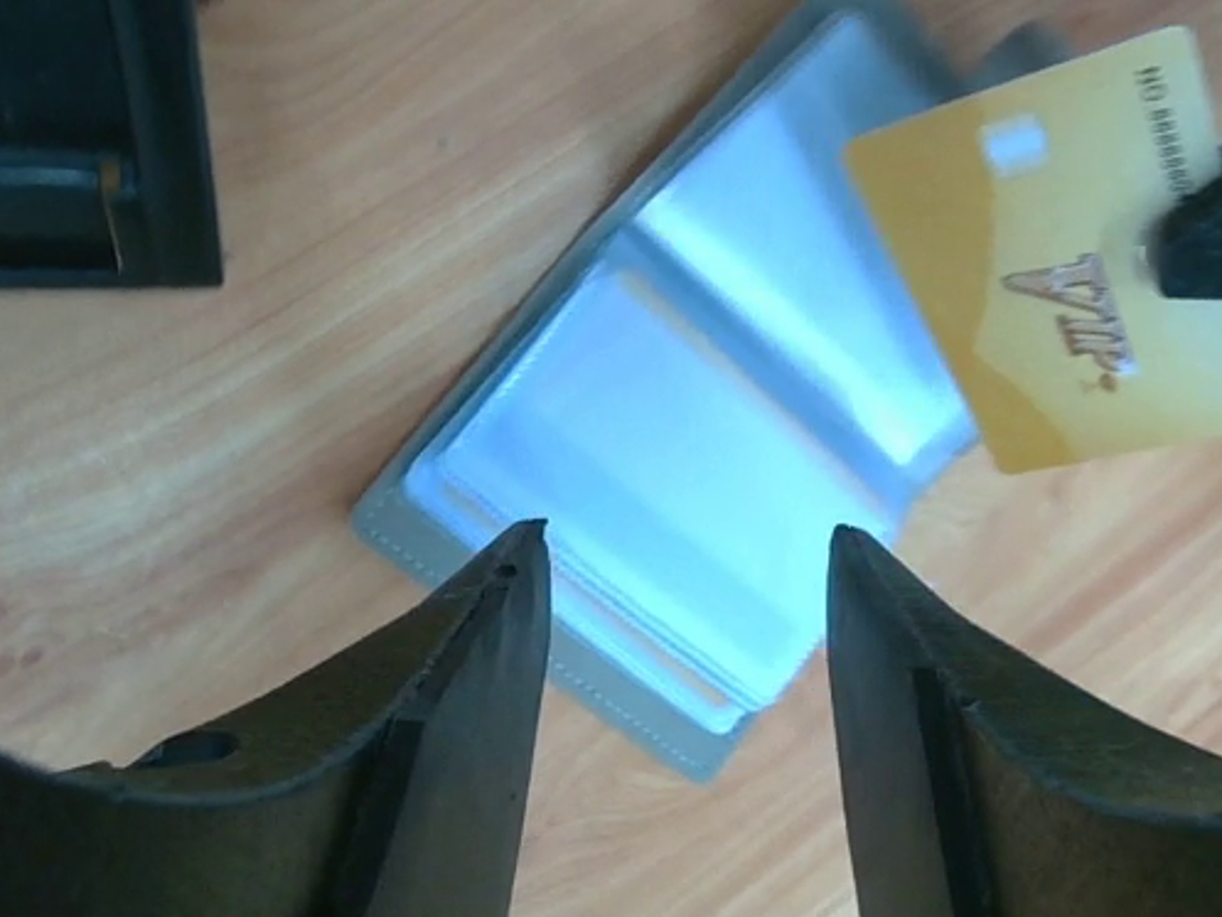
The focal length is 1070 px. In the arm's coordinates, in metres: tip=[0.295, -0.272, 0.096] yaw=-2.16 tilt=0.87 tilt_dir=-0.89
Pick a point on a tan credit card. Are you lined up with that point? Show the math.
Tan credit card: at (1019, 180)
Spot straight below the gripper: (566, 483)
Offset right in the image ≈ 0.058 m
Offset up in the image ≈ 0.056 m
Image right, in the arm's axes = (cos(yaw), sin(yaw)) = (cos(-2.16), sin(-2.16)) = (-0.556, -0.831)
Image up, in the arm's axes = (-sin(yaw), cos(yaw)) = (0.831, -0.556)
Move = offset right * image right + offset up * image up = 0.058 * (-0.556, -0.831) + 0.056 * (0.831, -0.556) = (0.014, -0.079) m
Target = tip + move = (0.295, -0.272) + (0.014, -0.079) = (0.309, -0.351) m
Length of the move = sqrt(0.014^2 + (-0.079)^2) = 0.080 m
Lined up (within 0.02 m)? 0.080 >= 0.02, so no
